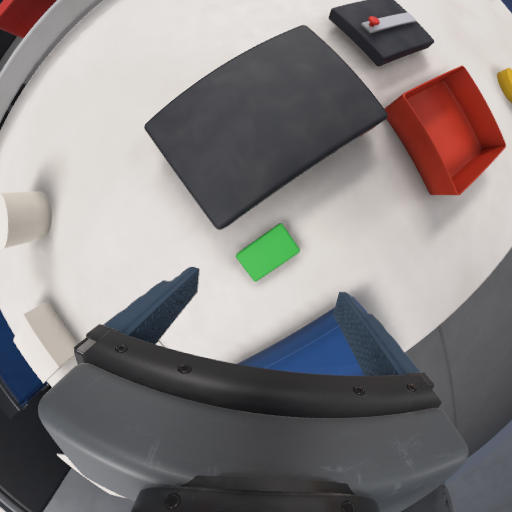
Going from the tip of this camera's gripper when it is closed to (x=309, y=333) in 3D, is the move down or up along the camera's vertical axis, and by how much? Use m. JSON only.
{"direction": "down", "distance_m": 0.097}

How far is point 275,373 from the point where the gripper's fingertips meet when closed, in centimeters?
13.5

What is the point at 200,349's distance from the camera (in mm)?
425

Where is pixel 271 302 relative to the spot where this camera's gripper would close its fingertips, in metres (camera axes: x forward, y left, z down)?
(0.188, -0.016, 0.047)

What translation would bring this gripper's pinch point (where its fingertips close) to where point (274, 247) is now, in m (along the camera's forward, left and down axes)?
(0.148, -0.018, -0.046)

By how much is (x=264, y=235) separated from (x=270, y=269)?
2.14 inches

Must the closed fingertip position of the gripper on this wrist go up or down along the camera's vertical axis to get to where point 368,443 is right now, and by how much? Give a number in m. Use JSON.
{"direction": "down", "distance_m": 0.016}

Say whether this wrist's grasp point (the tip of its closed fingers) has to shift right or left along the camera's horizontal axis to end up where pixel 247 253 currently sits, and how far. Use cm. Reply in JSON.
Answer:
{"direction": "left", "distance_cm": 2.4}

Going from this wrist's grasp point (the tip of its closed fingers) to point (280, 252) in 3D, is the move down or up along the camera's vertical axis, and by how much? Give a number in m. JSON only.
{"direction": "up", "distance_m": 0.039}

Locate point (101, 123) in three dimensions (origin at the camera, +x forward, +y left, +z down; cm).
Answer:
(33.6, 31.1, -26.7)

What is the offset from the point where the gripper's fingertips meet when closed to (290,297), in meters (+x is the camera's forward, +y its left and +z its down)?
(0.184, -0.048, 0.038)

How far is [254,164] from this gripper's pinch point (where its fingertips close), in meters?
0.16

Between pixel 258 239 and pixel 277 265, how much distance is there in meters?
0.05

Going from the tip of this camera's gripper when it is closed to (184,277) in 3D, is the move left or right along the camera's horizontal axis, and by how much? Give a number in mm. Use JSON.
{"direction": "left", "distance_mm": 67}

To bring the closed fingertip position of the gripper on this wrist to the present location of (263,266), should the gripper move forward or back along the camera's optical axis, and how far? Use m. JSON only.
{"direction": "forward", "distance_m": 0.156}

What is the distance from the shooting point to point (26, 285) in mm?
438

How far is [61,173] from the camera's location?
362 mm

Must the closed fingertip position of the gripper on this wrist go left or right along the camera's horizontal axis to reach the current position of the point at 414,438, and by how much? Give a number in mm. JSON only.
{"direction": "right", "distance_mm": 34}

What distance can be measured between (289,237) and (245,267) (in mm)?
83

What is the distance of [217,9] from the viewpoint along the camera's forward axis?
0.27m
